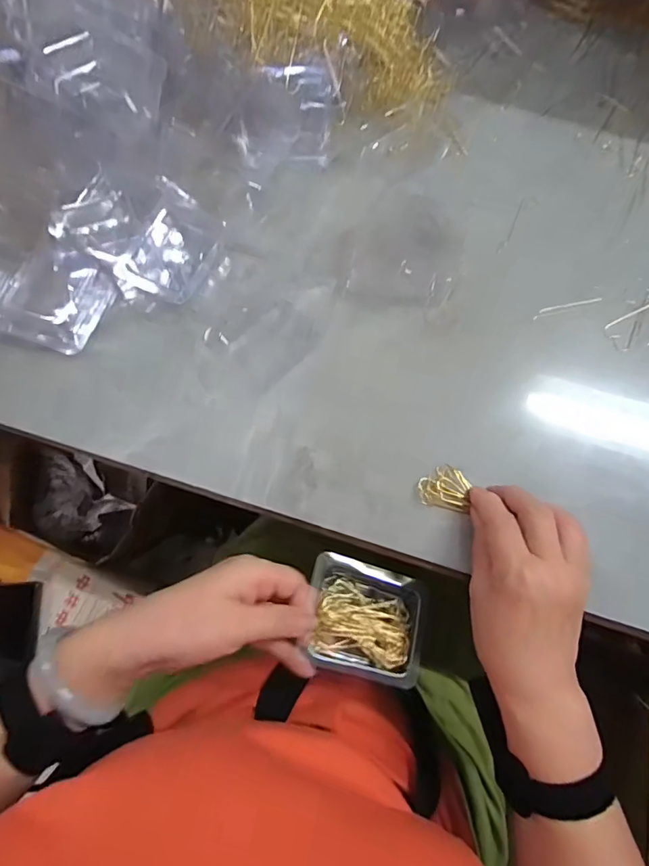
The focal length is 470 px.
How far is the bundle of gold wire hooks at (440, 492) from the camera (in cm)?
35.7
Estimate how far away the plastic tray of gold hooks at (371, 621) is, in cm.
34.9
